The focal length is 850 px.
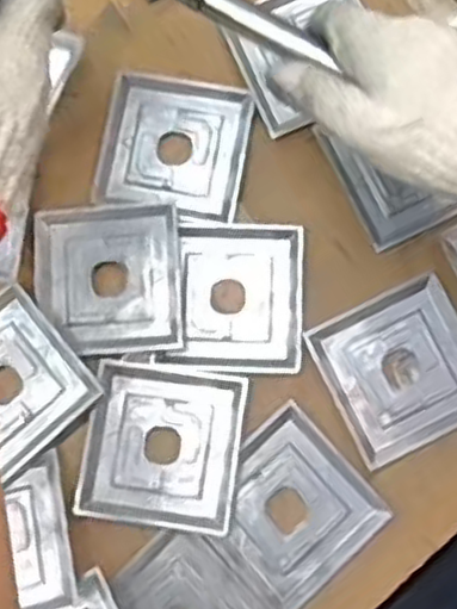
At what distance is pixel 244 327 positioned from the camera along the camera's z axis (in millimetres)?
517

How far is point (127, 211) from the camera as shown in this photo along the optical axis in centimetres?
52.5

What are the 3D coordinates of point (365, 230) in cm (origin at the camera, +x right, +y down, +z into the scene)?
(8.5, -4.6, 51.9)

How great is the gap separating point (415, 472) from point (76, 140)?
29.2cm

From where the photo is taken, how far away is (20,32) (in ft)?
1.20

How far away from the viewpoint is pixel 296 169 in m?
0.52

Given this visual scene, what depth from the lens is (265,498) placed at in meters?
0.51

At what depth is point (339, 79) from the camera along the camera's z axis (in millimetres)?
423

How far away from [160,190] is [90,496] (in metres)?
0.19

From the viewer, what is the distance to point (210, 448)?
506 millimetres

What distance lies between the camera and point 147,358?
1.684 ft

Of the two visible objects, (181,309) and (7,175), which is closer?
(7,175)

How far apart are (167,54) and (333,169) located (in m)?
0.13

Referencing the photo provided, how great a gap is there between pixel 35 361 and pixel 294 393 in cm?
15.5

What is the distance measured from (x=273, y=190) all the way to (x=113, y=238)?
4.07 inches

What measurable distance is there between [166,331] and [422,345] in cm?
15.4

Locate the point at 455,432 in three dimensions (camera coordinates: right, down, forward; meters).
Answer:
(0.135, 0.075, 0.506)

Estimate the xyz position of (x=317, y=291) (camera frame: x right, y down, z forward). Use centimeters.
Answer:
(5.5, -0.9, 51.6)

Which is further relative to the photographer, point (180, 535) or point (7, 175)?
point (180, 535)

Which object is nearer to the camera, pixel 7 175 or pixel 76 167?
pixel 7 175

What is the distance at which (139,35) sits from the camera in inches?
21.30
